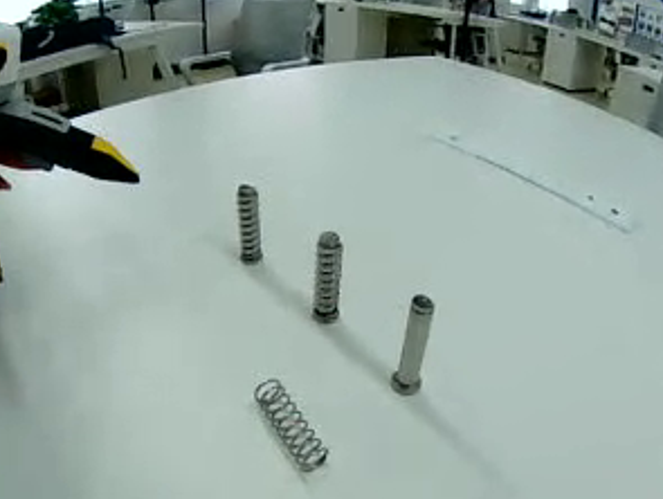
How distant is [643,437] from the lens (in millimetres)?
223

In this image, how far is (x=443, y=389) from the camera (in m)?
0.254

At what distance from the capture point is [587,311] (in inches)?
12.63

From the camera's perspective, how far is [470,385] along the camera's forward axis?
10.14 inches

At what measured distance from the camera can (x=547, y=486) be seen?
0.200 metres

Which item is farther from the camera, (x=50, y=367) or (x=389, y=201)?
(x=389, y=201)

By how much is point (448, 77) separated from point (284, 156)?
0.611 metres

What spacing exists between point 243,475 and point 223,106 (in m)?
0.622

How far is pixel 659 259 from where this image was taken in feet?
1.298

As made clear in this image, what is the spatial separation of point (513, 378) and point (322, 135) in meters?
0.418

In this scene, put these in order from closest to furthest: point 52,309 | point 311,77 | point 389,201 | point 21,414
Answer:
point 21,414
point 52,309
point 389,201
point 311,77

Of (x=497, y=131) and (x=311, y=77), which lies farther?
(x=311, y=77)

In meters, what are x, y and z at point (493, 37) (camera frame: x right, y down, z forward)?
(1.539, -2.044, 3.987)

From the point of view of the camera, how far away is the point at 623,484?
0.197m

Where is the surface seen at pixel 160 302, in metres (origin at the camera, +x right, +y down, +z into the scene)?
(-0.117, 0.035, 0.308)

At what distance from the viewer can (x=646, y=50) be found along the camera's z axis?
4900 millimetres

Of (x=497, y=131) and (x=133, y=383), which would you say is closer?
(x=133, y=383)

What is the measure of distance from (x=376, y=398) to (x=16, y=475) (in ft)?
0.658

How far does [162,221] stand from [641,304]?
0.420 meters

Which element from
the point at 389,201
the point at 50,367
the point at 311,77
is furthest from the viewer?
the point at 311,77

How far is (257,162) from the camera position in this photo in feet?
1.694

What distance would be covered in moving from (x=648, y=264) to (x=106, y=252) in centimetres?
49.5

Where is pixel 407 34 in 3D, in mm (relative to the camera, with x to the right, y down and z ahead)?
(734, -2032, 4091)
